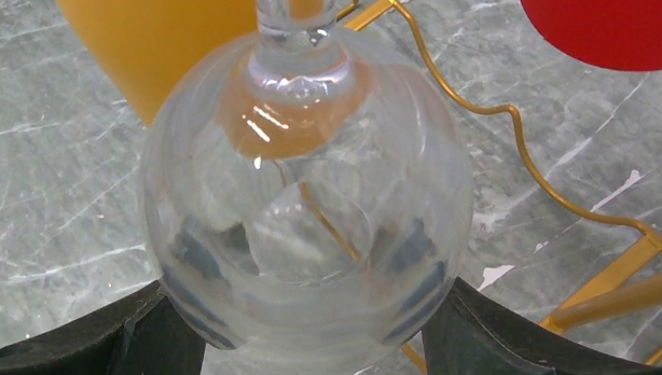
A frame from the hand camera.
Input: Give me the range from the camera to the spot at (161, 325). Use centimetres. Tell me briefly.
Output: It's 9.9cm away.
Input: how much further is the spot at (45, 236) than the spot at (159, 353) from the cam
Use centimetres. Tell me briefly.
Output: That's about 26.3cm.
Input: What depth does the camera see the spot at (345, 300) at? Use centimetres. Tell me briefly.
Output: Close to 9.9cm.
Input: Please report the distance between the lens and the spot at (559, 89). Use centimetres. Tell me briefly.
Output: It's roughly 35.3cm from the lens.
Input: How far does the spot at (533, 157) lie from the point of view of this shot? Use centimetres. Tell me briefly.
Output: The camera is 33.6cm from the spot at (533, 157).
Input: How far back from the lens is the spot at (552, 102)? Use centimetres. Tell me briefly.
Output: Close to 35.0cm.
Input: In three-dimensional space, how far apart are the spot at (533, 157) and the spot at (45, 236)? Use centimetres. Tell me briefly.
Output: Estimated: 37.3cm.
